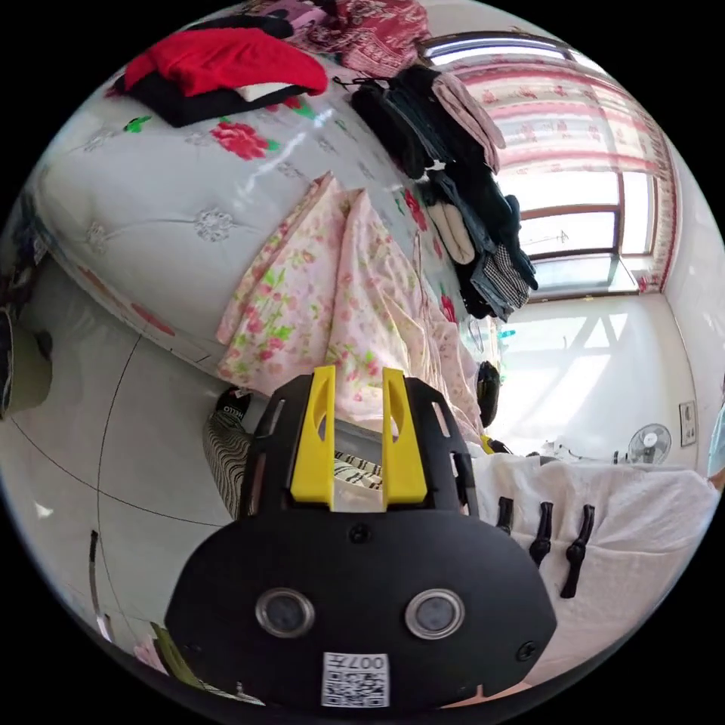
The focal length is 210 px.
Operator: Estimate the distance between the camera and the point at <303, 297>. A rough figure will do.
Robot: 187 millimeters
Operator: Tell me the distance from the viewpoint to the point at <483, 399>. A rough figure will do.
Robot: 897 millimeters
Operator: Who is nearer to the camera, the point at <333, 260> or the point at <439, 455>?
Robot: the point at <439, 455>
Operator: How far does the camera sit from the point at <297, 363>? A rough figure will do.
Robot: 196 millimeters
